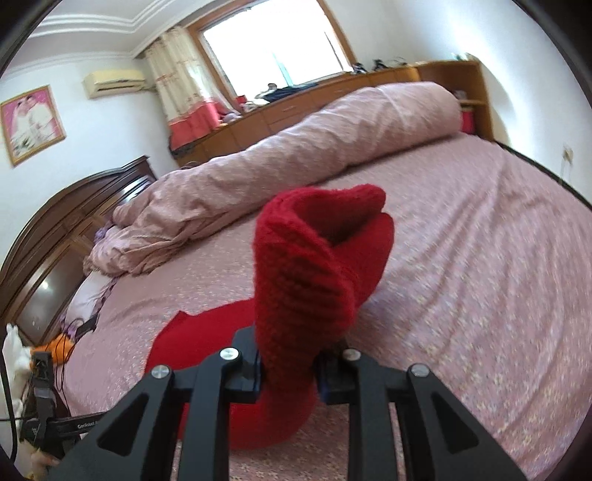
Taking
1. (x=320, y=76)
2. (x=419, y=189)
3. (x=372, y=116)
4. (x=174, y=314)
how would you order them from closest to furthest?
1. (x=419, y=189)
2. (x=174, y=314)
3. (x=372, y=116)
4. (x=320, y=76)

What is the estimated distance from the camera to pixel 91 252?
93.6 cm

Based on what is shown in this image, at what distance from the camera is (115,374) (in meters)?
0.346

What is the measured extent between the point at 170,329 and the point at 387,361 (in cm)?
32.5

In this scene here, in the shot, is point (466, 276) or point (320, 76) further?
point (320, 76)

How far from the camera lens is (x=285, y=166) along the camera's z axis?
0.554m

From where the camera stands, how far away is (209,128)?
2079 millimetres

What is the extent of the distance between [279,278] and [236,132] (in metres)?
2.393

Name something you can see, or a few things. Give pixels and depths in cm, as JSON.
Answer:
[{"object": "sweater", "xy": [307, 266], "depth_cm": 7.0}]

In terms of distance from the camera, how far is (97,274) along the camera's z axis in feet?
2.852

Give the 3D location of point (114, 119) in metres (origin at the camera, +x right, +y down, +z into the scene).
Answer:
(-1.641, -1.275, 1.405)

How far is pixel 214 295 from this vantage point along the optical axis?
430 millimetres

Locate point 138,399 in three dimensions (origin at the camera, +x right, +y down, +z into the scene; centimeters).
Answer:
(-4.8, 4.8, 5.1)

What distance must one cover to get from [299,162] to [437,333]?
49.6cm

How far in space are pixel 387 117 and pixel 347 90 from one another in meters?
1.657

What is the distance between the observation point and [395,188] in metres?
0.430

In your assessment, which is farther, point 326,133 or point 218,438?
point 326,133

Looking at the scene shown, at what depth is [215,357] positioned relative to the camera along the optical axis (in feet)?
0.248
